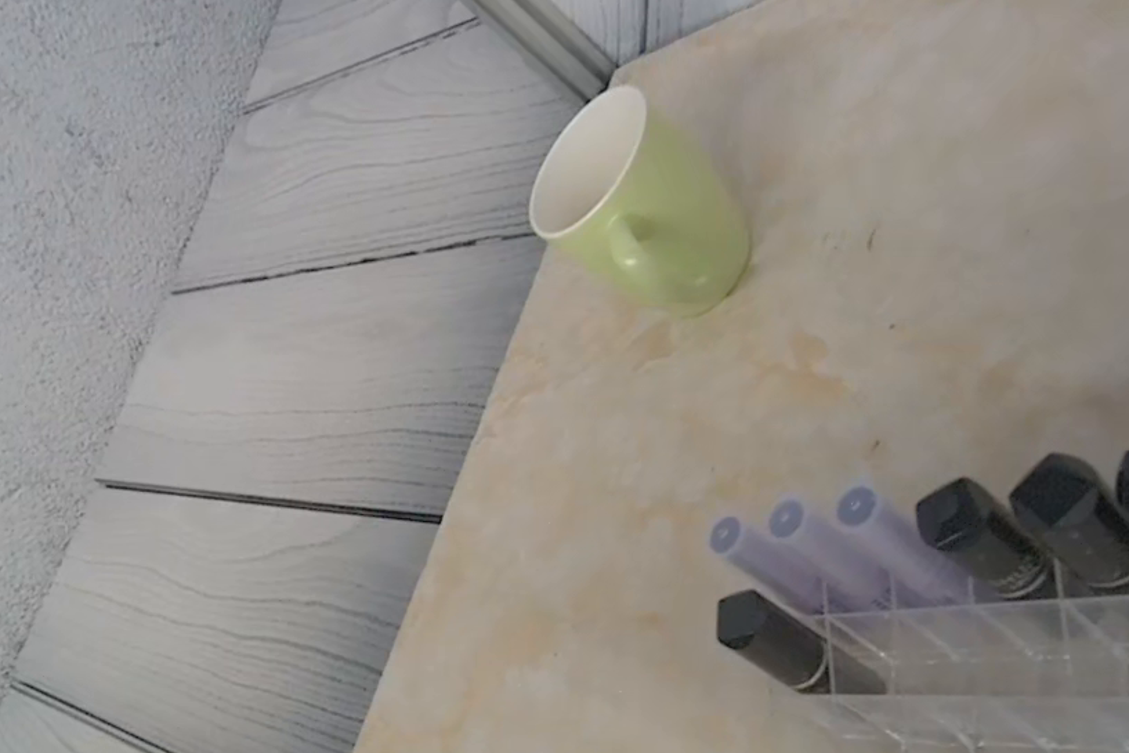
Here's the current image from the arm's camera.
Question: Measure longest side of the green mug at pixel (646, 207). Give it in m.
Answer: Maybe 0.122 m.

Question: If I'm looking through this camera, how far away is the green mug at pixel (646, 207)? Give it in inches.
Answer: 17.6 in from the camera.

